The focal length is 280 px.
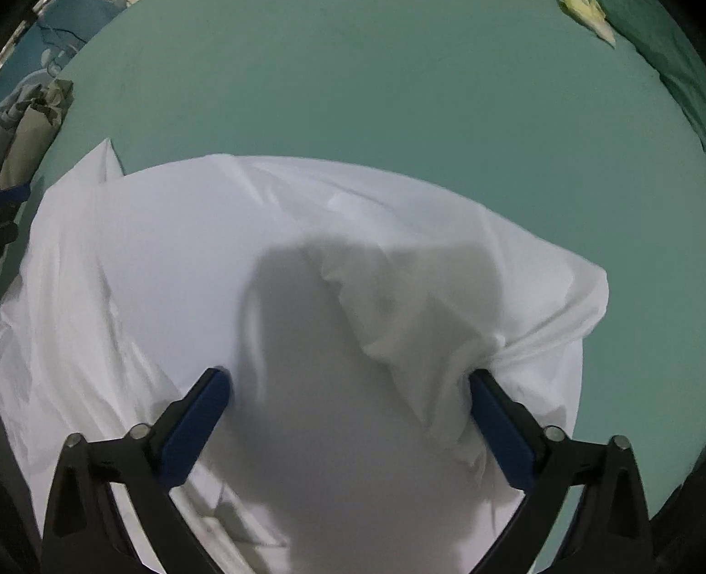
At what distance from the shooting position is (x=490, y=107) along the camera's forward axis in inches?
4.95

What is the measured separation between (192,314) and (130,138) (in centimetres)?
16.5

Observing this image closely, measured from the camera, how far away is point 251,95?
0.137 meters

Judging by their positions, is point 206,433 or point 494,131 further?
point 494,131

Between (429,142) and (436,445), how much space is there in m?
0.141

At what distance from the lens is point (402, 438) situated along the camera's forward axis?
10.5 centimetres

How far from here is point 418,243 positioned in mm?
115

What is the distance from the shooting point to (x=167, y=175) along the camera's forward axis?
0.126 meters

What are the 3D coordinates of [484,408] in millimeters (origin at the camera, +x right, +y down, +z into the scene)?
(49, 45, 89)

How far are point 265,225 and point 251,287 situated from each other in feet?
0.093

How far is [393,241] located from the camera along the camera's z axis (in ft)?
0.379

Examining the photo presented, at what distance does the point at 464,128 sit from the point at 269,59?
0.458 feet

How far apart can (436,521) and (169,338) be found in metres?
0.159

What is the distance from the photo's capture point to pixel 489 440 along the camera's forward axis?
0.267ft

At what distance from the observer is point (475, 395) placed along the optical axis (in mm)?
98

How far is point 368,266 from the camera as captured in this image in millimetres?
115

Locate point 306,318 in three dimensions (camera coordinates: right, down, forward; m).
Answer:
(-0.019, 0.013, 0.115)

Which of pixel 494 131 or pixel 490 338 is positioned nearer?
pixel 490 338

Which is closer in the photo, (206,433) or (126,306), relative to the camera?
(206,433)

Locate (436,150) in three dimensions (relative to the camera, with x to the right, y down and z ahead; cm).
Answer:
(4.2, -6.7, 12.3)

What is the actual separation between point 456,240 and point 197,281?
0.389ft
